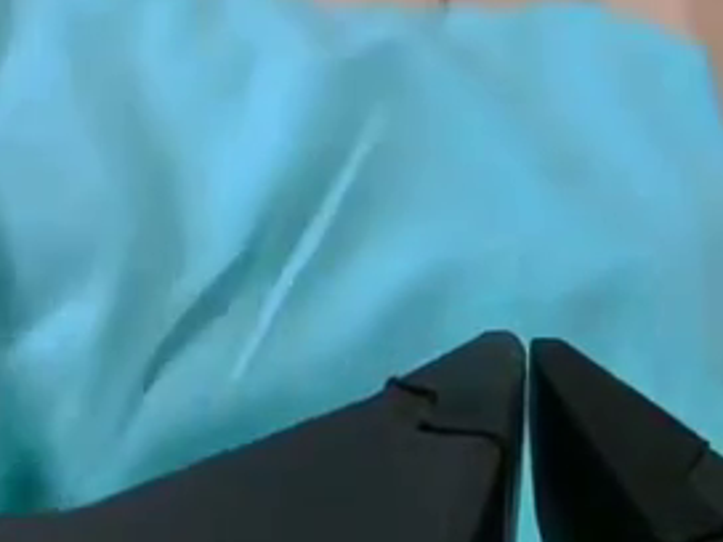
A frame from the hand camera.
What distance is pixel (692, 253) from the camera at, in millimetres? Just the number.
220
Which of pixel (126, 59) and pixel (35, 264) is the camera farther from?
pixel (126, 59)
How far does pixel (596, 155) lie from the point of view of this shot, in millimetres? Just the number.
235
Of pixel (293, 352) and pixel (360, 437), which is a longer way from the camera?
pixel (293, 352)
